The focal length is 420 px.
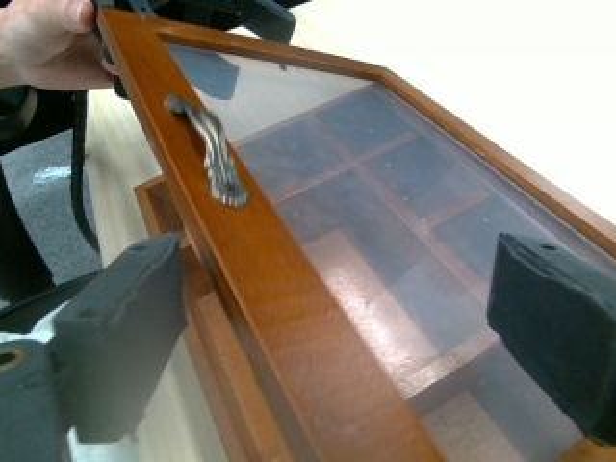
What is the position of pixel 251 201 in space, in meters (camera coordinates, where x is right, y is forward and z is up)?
(-0.017, 0.125, 0.009)

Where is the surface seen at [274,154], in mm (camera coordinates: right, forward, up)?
(-15, 190, 34)

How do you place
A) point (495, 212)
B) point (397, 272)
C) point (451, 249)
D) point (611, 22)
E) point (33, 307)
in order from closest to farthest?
point (397, 272) → point (451, 249) → point (495, 212) → point (611, 22) → point (33, 307)

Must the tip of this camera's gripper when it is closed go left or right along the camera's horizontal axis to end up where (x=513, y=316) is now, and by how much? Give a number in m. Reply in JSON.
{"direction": "right", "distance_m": 0.038}

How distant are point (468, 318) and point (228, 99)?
0.492 feet

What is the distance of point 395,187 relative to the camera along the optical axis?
205mm

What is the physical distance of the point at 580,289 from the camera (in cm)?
7.5

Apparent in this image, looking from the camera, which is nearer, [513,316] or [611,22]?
[513,316]

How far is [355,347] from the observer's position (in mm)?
89

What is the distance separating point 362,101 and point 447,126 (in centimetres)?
5.7

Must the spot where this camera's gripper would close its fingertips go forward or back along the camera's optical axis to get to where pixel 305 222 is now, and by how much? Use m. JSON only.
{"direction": "forward", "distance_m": 0.051}

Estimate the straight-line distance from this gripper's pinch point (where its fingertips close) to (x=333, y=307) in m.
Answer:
0.020

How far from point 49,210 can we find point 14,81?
1.365 meters

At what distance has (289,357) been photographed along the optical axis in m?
0.082

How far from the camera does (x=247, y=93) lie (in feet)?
0.727

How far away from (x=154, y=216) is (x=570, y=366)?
23.0 cm

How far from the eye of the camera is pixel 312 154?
7.94 inches

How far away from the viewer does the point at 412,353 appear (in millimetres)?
117

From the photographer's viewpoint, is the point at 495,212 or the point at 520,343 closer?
the point at 520,343

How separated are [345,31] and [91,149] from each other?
12.16 inches

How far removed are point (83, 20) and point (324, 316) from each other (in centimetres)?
24.4

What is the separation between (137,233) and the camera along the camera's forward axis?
0.326 m

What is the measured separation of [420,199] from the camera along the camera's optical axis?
0.671 feet

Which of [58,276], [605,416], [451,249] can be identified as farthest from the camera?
[58,276]

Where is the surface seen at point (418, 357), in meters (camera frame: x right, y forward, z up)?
(0.031, 0.116, -0.035)

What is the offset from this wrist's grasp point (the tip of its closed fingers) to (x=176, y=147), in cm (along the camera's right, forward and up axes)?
(-5.0, 2.4, 3.4)
